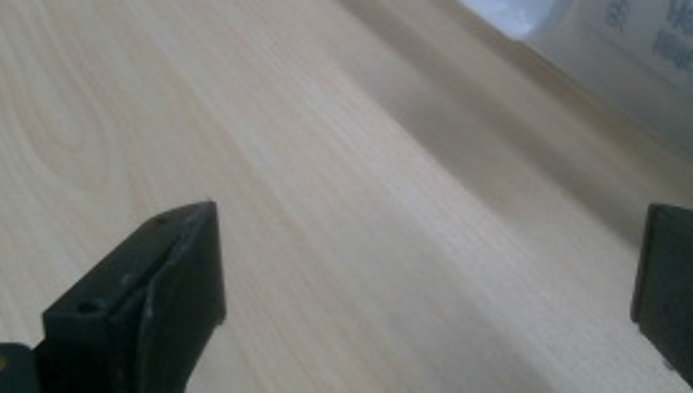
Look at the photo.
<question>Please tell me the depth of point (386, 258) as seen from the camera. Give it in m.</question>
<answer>0.171</answer>
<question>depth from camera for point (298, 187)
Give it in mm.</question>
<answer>188</answer>
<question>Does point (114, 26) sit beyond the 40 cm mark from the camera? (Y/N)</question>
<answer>N</answer>
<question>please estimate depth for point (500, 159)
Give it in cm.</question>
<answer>18.0</answer>
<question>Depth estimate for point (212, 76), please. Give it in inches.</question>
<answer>8.6</answer>
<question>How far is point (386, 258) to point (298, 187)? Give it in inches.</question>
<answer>1.6</answer>
